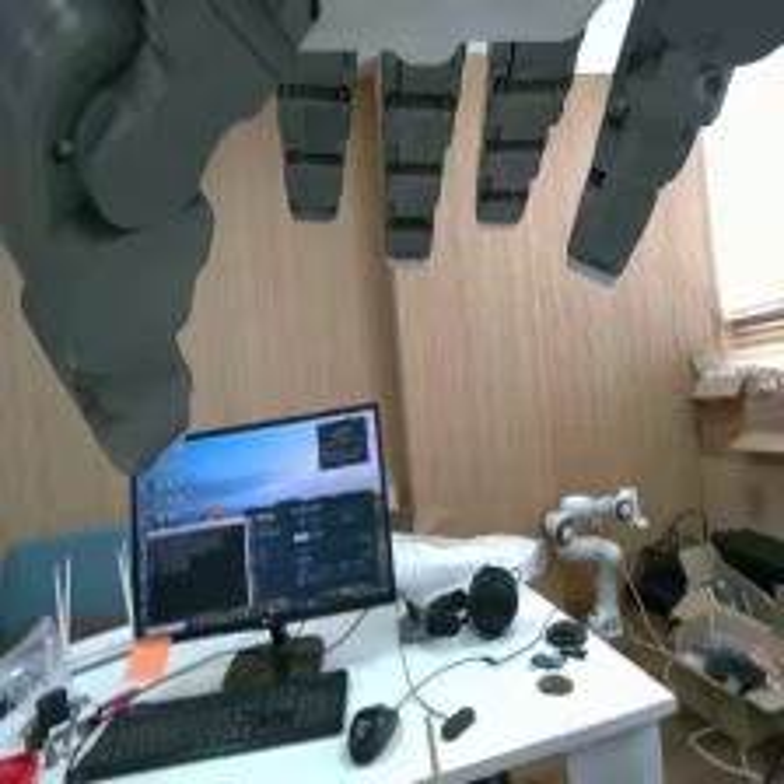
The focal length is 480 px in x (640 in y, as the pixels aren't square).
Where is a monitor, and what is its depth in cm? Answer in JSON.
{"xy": [267, 523], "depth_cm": 101.6}
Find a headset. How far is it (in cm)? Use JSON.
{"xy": [488, 607], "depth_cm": 100.1}
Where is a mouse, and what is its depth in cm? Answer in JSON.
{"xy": [372, 729], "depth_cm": 72.6}
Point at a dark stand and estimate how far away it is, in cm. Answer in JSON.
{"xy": [285, 656], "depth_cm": 101.1}
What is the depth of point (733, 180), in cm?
301.4
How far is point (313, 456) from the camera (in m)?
1.038
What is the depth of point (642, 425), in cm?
299.2
